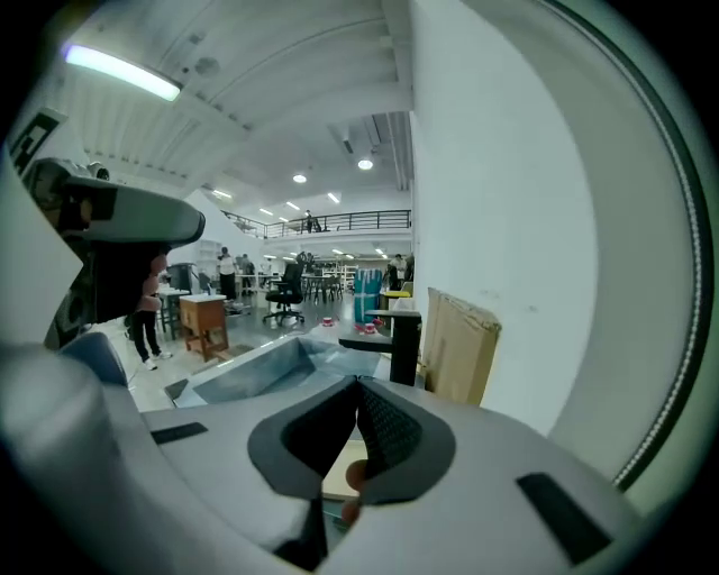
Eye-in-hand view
- Camera distance of pixel x=276, y=356 (cm)?
- 53.0 centimetres.
- Tell me the distance from the viewpoint to pixel x=294, y=280. Answer in cm.
- 267.0 centimetres.
- Which is closer: pixel x=493, y=357, pixel x=379, y=374?
- Pixel x=493, y=357.
- Is it the case that pixel x=489, y=340 lies farther from the camera than pixel x=215, y=389? Return a boolean.
- False
- Give me the depth of pixel x=382, y=362. Answer in cm.
- 45.8 centimetres.
